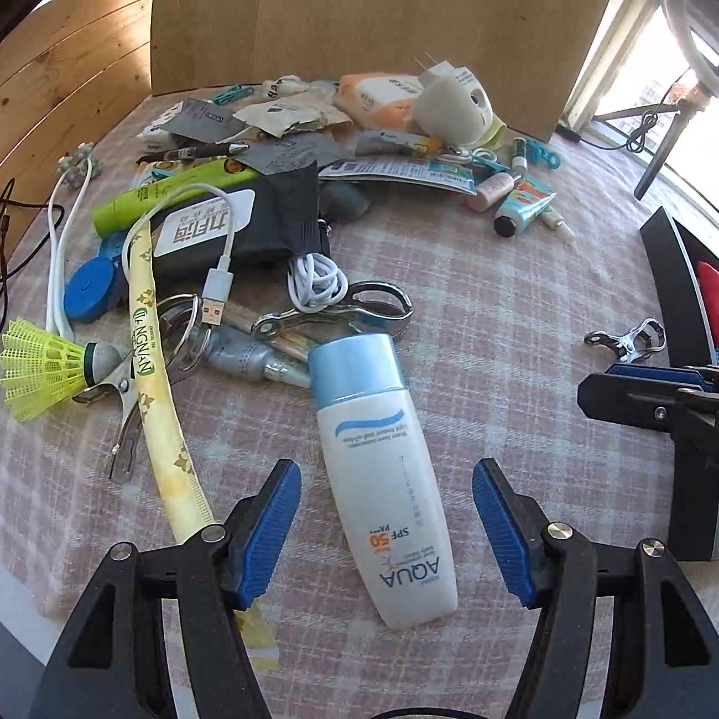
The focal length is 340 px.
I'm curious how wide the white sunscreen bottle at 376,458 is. 4.4 centimetres
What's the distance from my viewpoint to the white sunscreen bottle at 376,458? 13.5 centimetres
